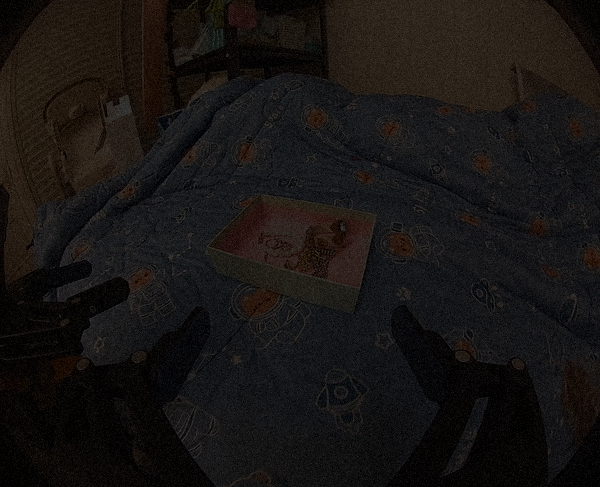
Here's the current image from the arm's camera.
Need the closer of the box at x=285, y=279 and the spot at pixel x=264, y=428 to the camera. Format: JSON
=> {"value": "spot at pixel x=264, y=428"}
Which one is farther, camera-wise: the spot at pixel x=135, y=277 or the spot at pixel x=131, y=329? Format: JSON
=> {"value": "spot at pixel x=135, y=277"}
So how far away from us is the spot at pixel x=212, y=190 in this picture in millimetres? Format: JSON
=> {"value_mm": 510}
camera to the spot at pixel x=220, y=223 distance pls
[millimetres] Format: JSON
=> {"value_mm": 401}
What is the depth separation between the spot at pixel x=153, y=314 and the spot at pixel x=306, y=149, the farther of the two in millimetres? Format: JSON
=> {"value_mm": 299}
